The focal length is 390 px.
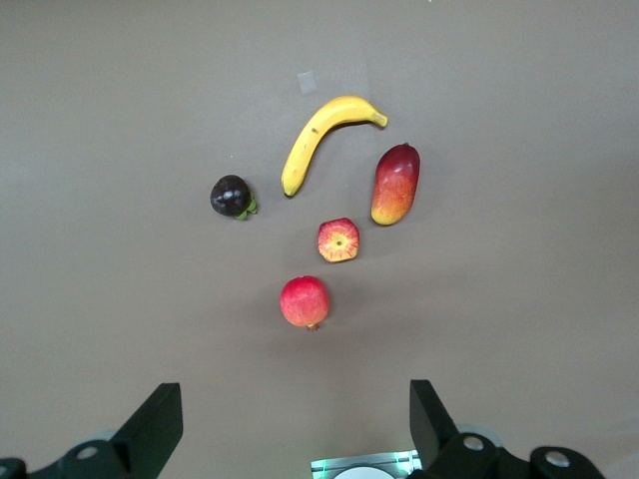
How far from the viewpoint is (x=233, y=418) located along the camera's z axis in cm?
68.9

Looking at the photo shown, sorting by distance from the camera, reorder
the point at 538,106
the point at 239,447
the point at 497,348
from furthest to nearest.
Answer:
the point at 239,447 → the point at 497,348 → the point at 538,106

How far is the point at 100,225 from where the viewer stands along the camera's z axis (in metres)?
0.638

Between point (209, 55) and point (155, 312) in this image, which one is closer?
point (209, 55)

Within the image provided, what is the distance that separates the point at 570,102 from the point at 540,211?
168 mm

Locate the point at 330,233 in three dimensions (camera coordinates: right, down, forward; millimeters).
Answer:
(12, -16, 563)

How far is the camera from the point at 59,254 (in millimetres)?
649

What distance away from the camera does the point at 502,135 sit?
0.592m

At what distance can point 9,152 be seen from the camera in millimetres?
623

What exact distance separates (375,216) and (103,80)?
18.67 inches

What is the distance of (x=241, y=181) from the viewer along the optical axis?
22.93 inches

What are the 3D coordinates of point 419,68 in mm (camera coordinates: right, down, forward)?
(147, -265, 581)

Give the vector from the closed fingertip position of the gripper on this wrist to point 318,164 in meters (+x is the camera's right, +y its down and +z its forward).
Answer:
(0.003, -0.188, 0.446)

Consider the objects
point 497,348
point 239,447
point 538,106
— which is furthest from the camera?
point 239,447

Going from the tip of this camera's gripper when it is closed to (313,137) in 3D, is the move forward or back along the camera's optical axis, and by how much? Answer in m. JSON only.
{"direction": "forward", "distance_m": 0.399}

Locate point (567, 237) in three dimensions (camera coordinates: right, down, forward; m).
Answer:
(0.391, -0.011, 0.613)

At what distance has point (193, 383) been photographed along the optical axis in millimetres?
680

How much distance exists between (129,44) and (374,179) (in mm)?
432

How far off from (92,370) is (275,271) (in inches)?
14.90

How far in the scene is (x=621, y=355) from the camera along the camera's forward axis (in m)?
0.644

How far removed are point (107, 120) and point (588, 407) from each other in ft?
3.065

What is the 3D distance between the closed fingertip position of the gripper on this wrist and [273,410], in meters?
0.574

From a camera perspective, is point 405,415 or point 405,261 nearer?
point 405,261

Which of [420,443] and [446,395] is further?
[446,395]

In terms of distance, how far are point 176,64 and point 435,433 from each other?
637 millimetres

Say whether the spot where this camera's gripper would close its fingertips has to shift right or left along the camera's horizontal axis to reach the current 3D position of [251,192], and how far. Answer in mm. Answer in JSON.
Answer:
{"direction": "left", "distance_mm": 101}

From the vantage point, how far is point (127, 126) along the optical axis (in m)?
0.610
